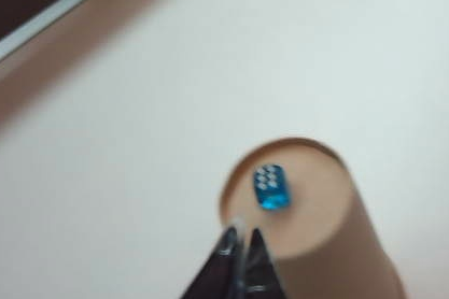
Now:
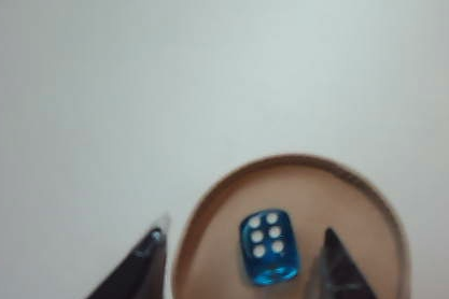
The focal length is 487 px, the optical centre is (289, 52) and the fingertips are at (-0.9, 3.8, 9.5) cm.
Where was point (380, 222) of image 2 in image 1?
[341, 175]
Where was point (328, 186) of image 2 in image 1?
[315, 157]
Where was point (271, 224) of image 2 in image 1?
[270, 172]
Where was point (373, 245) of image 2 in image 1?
[334, 188]
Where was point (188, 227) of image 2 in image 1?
[231, 180]
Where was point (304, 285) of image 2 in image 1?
[290, 209]
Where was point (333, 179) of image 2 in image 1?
[318, 153]
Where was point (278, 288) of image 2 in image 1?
[278, 211]
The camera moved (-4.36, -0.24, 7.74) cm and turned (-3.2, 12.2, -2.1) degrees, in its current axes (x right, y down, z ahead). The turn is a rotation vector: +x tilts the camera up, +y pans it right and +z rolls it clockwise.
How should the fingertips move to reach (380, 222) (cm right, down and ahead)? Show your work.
In image 1: (341, 175)
Lens distortion: small
Corrected for the turn = (341, 175) rotated by (3.2, -12.2, 2.1) degrees = (233, 146)
Parallax in x = 233 - 380 = -147 px
Pixels from centre = 233 - 289 = -56 px
Depth = (focal length · move right - pixels from centre · move ahead) / parallax = (487 · (-4.36) - (-56) · 7.74) / (-147) = (-2123.32 - (-433.44)) / (-147) = -1689.88 / (-147) = 11.5 cm
Right of the camera = (x - centre x) · depth / focal length = (380 - 289) · 11.5 / 487 = 2.1 cm
Down from the camera = (y - centre y) · depth / focal length = (222 - 52) · 11.5 / 487 = 4.0 cm
Offset = (right, down, depth) - fingertips = (2.1, 4.0, 11.5) - (-0.9, 3.8, 9.5) = (3.0, 0.2, 2.0) cm
Between the fingers? no
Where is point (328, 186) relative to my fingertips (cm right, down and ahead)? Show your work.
In image 1: (315, 157)
Lens distortion: small
Corrected for the turn = (315, 157) rotated by (3.2, -12.2, 2.1) degrees = (207, 129)
Parallax in x = 207 - 328 = -121 px
Pixels from centre = 207 - 289 = -82 px
Depth = (focal length · move right - pixels from centre · move ahead) / parallax = (487 · (-4.36) - (-82) · 7.74) / (-121) = (-2123.32 - (-634.68)) / (-121) = -1488.64 / (-121) = 12.3 cm
Right of the camera = (x - centre x) · depth / focal length = (328 - 289) · 12.3 / 487 = 1.0 cm
Down from the camera = (y - centre y) · depth / focal length = (186 - 52) · 12.3 / 487 = 3.4 cm
Offset = (right, down, depth) - fingertips = (1.0, 3.4, 12.3) - (-0.9, 3.8, 9.5) = (1.9, -0.4, 2.8) cm
Between the fingers? no
